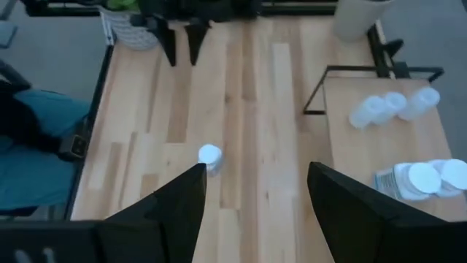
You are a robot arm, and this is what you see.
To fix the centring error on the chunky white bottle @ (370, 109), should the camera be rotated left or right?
right
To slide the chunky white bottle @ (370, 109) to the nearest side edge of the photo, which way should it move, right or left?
right
